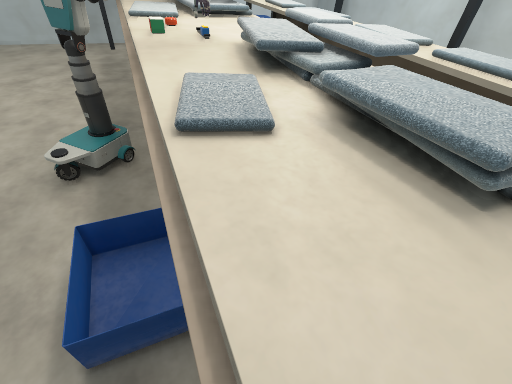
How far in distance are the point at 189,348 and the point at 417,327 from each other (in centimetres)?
100.7

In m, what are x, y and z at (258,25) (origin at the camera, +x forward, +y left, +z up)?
(1.520, -0.014, 0.960)

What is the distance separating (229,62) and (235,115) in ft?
2.492

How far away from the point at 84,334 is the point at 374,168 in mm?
1288

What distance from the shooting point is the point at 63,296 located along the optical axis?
1263mm

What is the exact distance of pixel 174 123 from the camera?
81.4 centimetres

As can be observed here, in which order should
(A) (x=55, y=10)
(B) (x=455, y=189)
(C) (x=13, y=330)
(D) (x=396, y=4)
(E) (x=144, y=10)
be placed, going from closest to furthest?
(B) (x=455, y=189) → (C) (x=13, y=330) → (A) (x=55, y=10) → (E) (x=144, y=10) → (D) (x=396, y=4)

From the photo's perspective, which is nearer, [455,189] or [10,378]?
[455,189]

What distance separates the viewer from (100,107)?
73.14 inches

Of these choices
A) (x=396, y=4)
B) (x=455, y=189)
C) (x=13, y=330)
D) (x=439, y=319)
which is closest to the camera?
(x=439, y=319)

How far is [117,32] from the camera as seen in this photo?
4741mm

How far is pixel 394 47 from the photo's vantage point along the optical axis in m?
1.167

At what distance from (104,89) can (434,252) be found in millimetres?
3691

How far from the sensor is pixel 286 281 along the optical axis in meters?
0.461

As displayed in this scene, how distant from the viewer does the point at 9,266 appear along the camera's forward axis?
53.55 inches

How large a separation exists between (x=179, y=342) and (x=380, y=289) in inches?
39.50

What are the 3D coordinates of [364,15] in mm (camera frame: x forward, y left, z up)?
(4742, -1951, 3174)

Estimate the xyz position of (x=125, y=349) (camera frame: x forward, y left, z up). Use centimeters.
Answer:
(106.6, 52.8, -63.7)

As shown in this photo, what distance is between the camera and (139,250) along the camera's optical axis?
1482 mm

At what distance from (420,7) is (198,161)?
15.738ft

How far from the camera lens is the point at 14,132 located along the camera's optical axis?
232.2 cm

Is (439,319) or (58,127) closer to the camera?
(439,319)

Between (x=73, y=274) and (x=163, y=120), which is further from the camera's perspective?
(x=73, y=274)
